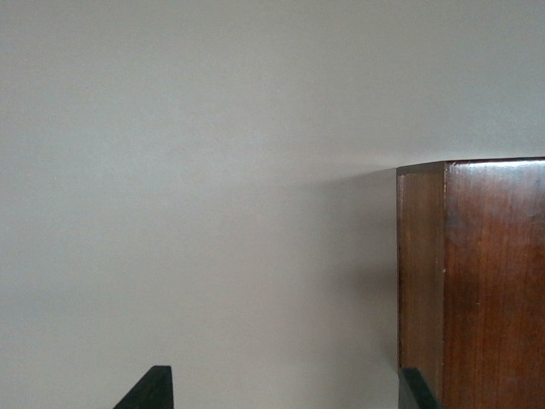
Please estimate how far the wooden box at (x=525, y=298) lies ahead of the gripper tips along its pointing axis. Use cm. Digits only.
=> 24.3
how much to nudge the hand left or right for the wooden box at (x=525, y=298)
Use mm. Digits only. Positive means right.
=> 240
